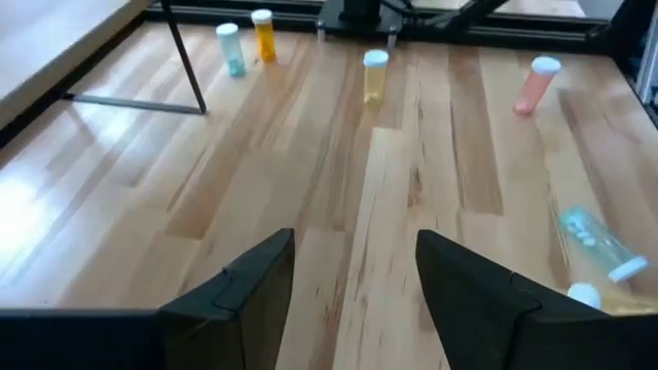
### For the fingers to point straight at the yellow bottle at x=375, y=58, how much horizontal and vertical travel is needed?
1. 0.037 m to the right / 0.065 m up
2. 0.037 m to the left / 0.065 m down
3. 0.037 m to the left / 0.065 m up
4. 0.037 m to the right / 0.065 m down
1.

### For the fingers to point straight at the pink bottle at x=547, y=66, how much horizontal and vertical travel is needed?
1. 0.216 m to the left / 0.057 m down
2. 0.216 m to the left / 0.057 m up
3. 0.216 m to the right / 0.057 m up
4. 0.216 m to the right / 0.057 m down
3.

### Distance from the jaw tips to the pink bottle at x=547, y=66 along the approach axis?
1. 0.273 m
2. 0.438 m
1.

### If we only count the gripper's forward direction, how far is the yellow bottle at x=375, y=58 from the fingertips?
1. 0.609 m
2. 0.421 m
3. 0.291 m
3.

